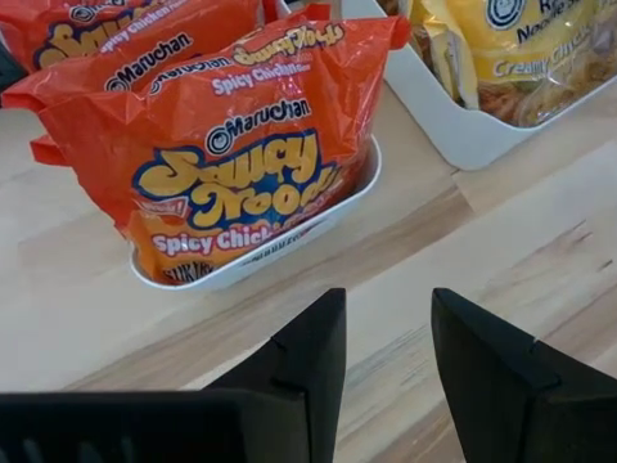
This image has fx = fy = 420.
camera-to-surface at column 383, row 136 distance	31.9cm
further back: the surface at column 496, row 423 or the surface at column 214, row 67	the surface at column 214, row 67
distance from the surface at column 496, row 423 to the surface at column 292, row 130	13.7cm
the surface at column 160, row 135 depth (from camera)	15.0cm
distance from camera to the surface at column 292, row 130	17.5cm
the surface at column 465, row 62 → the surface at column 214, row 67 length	17.2cm
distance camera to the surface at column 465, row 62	25.3cm
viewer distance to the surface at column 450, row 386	8.8cm
